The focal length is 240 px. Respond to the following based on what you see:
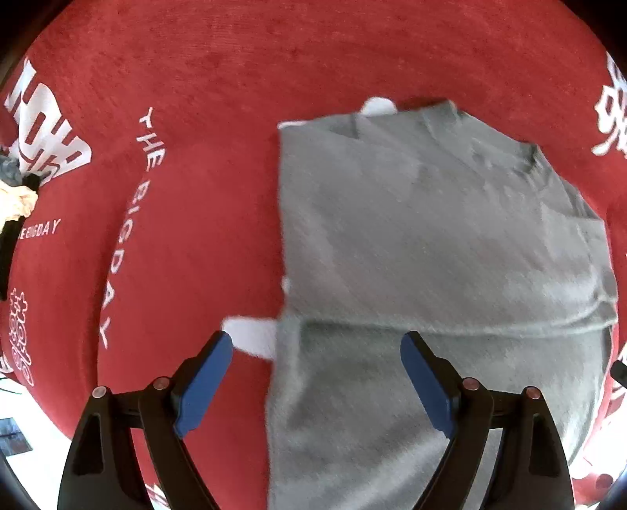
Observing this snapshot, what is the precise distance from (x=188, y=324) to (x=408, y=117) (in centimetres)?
27.5

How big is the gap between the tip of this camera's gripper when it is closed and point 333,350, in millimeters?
28

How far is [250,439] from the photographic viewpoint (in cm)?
14.2

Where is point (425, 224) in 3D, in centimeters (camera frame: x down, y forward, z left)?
(-3.3, 17.2, -8.6)

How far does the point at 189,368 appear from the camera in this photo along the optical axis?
0.079 metres

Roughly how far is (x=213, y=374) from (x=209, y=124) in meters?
0.245

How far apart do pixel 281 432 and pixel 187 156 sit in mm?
280

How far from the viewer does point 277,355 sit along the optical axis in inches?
5.94

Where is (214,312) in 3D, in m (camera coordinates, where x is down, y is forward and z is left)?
(0.034, 0.171, 0.076)

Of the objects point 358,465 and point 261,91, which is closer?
point 358,465

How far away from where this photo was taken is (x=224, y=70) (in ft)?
0.506

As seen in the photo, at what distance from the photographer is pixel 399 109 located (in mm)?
194

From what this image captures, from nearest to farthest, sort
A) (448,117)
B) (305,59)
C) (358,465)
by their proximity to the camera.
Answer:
(358,465)
(305,59)
(448,117)

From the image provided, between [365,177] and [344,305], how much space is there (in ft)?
0.343

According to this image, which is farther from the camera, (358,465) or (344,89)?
(344,89)

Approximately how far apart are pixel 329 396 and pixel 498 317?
5.51 inches

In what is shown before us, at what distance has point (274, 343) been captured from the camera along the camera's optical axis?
0.158m

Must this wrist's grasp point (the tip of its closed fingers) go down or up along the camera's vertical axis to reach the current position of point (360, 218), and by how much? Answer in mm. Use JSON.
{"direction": "up", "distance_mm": 71}

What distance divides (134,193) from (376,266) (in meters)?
0.298

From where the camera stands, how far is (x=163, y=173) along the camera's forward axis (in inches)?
8.97

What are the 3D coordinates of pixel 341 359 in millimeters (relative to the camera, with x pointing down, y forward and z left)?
(58, 145, -18)

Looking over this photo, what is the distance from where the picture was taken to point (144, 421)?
4.9cm

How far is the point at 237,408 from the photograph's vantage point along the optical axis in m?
0.149

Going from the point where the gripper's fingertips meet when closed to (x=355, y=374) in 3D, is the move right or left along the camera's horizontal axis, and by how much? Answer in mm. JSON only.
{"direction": "right", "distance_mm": 26}

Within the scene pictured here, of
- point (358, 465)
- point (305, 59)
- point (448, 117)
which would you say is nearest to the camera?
point (358, 465)

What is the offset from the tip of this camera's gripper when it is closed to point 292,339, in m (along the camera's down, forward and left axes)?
(0.012, 0.020, 0.013)

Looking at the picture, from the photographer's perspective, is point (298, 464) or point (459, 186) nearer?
point (298, 464)
